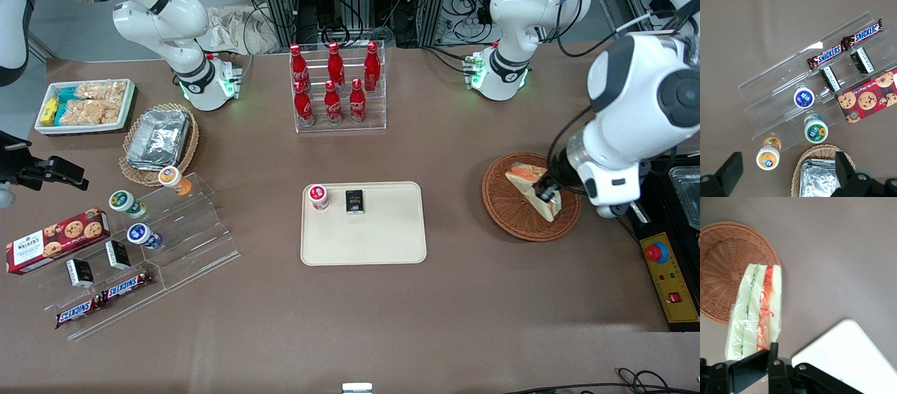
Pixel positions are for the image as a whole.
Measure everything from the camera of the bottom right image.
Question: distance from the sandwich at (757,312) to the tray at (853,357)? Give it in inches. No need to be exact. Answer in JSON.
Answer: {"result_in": 19}

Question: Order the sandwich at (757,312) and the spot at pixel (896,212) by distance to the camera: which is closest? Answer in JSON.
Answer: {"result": "sandwich at (757,312)"}

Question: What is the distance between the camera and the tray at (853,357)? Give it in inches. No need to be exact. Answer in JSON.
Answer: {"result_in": 22}

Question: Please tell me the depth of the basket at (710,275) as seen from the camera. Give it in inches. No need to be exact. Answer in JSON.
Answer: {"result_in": 19}

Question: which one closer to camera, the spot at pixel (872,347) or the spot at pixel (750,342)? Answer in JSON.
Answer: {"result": "spot at pixel (750,342)"}

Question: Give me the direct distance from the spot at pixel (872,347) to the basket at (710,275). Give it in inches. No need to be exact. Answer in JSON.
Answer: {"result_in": 23}

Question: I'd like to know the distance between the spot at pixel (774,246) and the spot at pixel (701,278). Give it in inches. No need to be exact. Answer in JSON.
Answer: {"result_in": 10}

